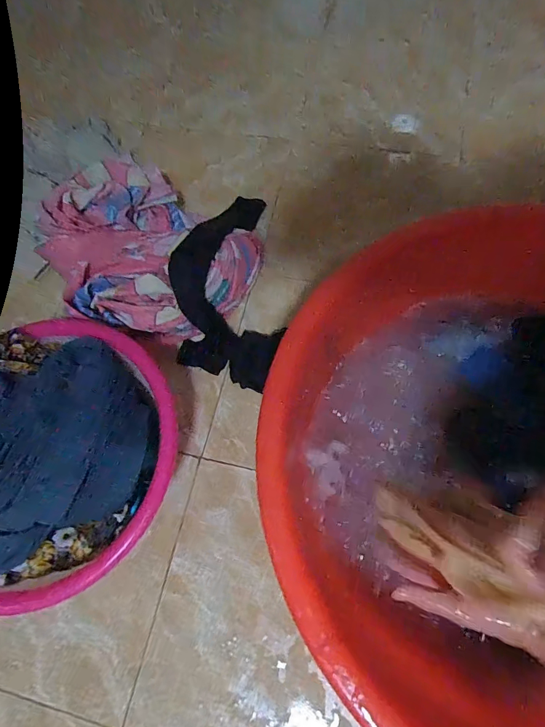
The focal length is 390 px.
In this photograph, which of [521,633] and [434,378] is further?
[434,378]

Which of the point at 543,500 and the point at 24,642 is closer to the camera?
the point at 543,500

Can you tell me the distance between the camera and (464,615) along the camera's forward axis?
328 mm

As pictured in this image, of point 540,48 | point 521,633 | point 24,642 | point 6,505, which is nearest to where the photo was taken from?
point 521,633

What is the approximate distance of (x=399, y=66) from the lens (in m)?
0.761

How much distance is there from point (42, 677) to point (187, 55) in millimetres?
1019

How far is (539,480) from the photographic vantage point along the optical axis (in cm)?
41.3

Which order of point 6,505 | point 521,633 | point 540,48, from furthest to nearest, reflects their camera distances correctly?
point 540,48
point 6,505
point 521,633

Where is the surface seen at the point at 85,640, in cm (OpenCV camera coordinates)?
(-21.8, 32.4, 45.2)

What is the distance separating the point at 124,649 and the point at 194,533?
14.3 cm

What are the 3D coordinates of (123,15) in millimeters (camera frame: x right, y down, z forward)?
(-273, -637, 708)

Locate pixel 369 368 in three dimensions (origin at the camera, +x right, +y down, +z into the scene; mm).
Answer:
(125, 6, 500)

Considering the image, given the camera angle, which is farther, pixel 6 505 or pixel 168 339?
pixel 168 339

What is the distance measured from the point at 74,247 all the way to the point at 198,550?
476 millimetres

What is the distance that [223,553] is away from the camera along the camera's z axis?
1.548 feet

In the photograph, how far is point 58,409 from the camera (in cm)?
45.2

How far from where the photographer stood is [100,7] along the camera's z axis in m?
0.704

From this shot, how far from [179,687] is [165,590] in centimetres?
9.6

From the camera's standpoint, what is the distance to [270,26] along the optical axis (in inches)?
30.58

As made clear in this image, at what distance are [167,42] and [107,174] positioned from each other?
0.350m

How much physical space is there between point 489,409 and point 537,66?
723mm

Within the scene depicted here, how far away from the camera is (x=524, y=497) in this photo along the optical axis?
41.0 cm

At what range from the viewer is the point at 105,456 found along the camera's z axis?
451 mm
